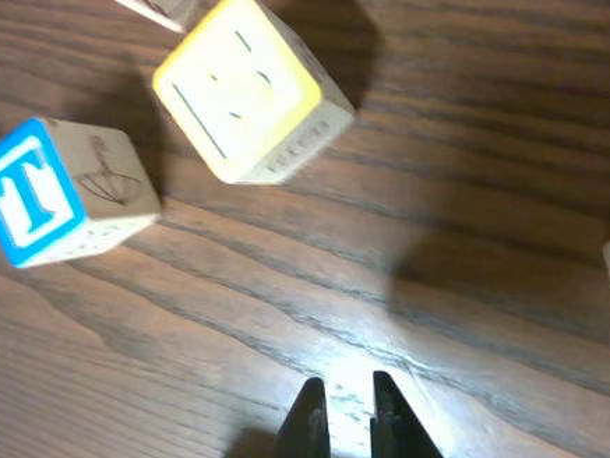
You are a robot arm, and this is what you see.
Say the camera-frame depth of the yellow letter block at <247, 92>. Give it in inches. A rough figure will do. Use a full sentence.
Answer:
From where the picture was taken, the yellow letter block at <247, 92> is about 4 inches away.
